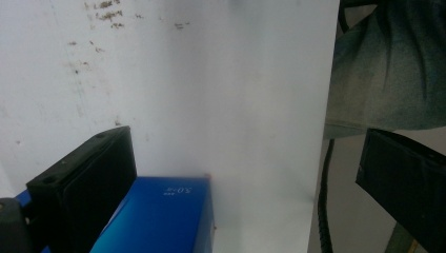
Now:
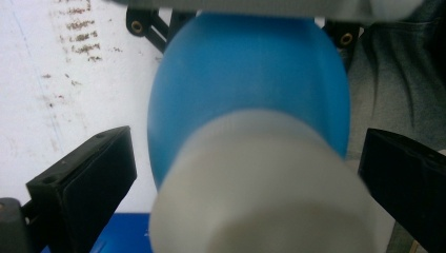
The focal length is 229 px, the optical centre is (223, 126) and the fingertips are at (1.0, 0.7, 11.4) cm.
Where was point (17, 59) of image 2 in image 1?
[45, 27]
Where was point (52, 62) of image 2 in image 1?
[77, 29]
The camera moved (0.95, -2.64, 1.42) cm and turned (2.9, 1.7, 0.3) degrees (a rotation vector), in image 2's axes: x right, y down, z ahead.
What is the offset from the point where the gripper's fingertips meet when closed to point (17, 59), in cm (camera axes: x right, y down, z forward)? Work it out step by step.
Match in image 1: (45, 27)
Lens distortion: small
With the camera's turn undone = (45, 27) rotated by (-2.9, -1.7, -0.3) degrees = (37, 39)
Disparity in x = 37 - 17 = 20 px
Pixels from centre = 37 - 223 = -186 px
Depth = (focal length * move right - pixels from centre * move ahead) / disparity = (229 * 0.95 - (-186) * 1.42) / 20 = (217.55 - (-264.12)) / 20 = 481.67 / 20 = 24.1 cm
Right of the camera ~ -21.9 cm
Down from the camera ~ -7.1 cm
From the fingertips = (right, down, depth) - fingertips = (-21.9, -7.1, 24.1) - (1.0, 0.7, 11.4) = (-22.9, -7.8, 12.7) cm
Would the fingertips close on that exact spot? no
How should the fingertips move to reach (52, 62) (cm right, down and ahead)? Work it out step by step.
Match in image 1: (77, 29)
Lens distortion: small
With the camera's turn undone = (77, 29) rotated by (-2.9, -1.7, -0.3) degrees = (70, 41)
Disparity in y = 41 - 62 = -21 px
Pixels from centre = 41 - 126 = -85 px
Depth = (focal length * move down - pixels from centre * move ahead) / disparity = (229 * (-2.64) - (-85) * 1.42) / (-21) = (-604.56 - (-120.7)) / (-21) = -483.86 / (-21) = 23.0 cm
Right of the camera ~ -17.4 cm
Down from the camera ~ -6.5 cm
From the fingertips = (right, down, depth) - fingertips = (-17.4, -6.5, 23.0) - (1.0, 0.7, 11.4) = (-18.4, -7.2, 11.6) cm
Would the fingertips close on that exact spot? no
